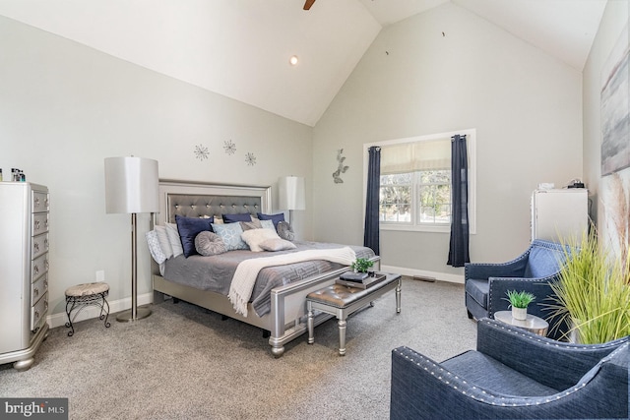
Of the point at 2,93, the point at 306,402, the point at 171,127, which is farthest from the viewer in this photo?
the point at 171,127

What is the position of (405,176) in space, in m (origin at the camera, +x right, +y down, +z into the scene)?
(1.54, -0.57, 5.08)

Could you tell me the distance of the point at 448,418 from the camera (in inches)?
40.6

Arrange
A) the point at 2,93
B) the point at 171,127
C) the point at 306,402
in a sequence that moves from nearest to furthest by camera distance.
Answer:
the point at 306,402 < the point at 2,93 < the point at 171,127

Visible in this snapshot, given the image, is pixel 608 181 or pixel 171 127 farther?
pixel 171 127

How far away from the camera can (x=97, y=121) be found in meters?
3.21

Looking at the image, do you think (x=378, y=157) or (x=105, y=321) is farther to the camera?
(x=378, y=157)

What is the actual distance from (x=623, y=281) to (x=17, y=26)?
465 centimetres

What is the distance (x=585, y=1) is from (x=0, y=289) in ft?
16.5

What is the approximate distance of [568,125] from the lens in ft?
12.2

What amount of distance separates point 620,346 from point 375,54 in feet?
17.5

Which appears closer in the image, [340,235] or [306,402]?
[306,402]

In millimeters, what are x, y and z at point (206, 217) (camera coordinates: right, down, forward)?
(-1481, 107, 4039)

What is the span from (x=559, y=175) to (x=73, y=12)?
5.70 meters

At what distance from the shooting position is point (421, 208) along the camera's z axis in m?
4.90

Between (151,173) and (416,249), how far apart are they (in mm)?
3976

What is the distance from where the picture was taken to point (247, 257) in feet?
10.1

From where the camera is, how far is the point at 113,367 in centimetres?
220

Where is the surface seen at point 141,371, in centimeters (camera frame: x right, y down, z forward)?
(-126, 117, 214)

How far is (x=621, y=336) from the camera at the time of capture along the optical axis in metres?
1.14

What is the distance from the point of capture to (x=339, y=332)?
257 cm

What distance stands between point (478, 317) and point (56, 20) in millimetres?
4859

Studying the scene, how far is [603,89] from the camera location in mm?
2387
